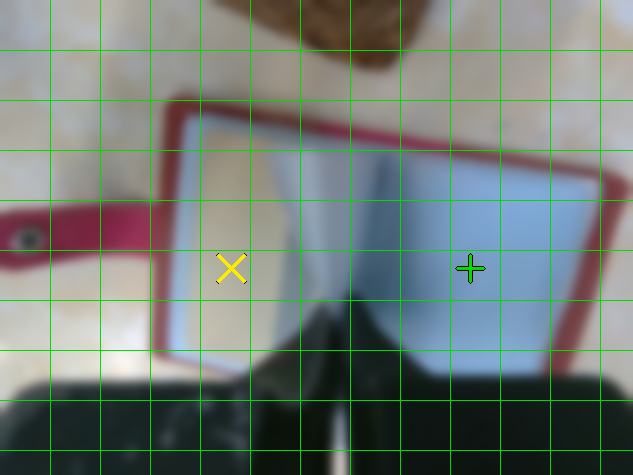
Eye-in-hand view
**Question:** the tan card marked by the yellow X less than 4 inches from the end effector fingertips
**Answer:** yes

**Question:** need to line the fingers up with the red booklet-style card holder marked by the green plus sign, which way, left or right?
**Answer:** right

